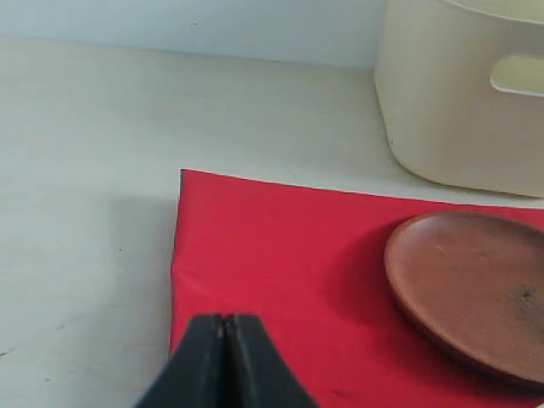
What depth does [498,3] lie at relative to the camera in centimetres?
63.9

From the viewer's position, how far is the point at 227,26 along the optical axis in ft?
2.140

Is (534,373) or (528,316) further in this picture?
(528,316)

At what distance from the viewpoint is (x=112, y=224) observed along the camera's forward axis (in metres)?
0.412

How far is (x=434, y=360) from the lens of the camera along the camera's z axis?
1.121 feet

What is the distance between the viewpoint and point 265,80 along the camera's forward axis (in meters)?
0.636

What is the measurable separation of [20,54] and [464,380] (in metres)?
0.523

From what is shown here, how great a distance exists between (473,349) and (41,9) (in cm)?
54.4

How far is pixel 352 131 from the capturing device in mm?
564

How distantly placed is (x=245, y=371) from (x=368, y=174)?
0.428 m

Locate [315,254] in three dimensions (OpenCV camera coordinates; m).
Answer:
(0.028, 0.033, 0.400)

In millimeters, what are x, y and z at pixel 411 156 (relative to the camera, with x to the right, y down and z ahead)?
(114, -40, 510)

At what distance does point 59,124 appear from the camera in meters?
0.512

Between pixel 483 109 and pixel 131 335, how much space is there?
11.76 inches

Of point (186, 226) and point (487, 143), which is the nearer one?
point (186, 226)

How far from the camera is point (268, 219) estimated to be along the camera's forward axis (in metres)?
0.424

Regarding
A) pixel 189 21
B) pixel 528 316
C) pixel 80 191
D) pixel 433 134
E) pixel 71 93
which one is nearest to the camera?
pixel 528 316

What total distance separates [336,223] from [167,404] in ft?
1.163

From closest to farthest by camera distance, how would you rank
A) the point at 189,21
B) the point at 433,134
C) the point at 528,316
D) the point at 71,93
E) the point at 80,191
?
the point at 528,316, the point at 80,191, the point at 433,134, the point at 71,93, the point at 189,21

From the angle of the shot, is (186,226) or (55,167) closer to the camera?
(186,226)

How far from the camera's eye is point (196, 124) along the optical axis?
1.778ft

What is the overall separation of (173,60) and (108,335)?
39.1 cm

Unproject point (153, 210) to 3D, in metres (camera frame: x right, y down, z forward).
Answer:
(-0.086, 0.004, 0.431)
